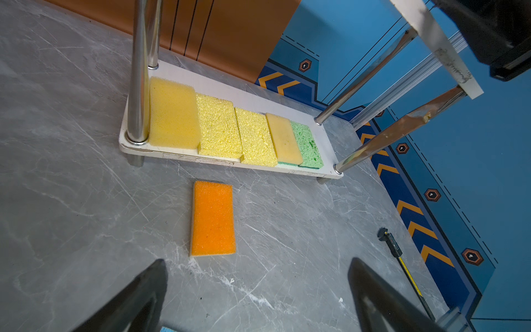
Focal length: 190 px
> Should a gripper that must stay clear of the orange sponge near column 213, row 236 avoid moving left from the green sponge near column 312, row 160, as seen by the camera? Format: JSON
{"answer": "yes"}
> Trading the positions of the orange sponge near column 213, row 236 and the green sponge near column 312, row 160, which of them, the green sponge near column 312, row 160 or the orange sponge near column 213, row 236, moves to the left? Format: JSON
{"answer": "the green sponge"}
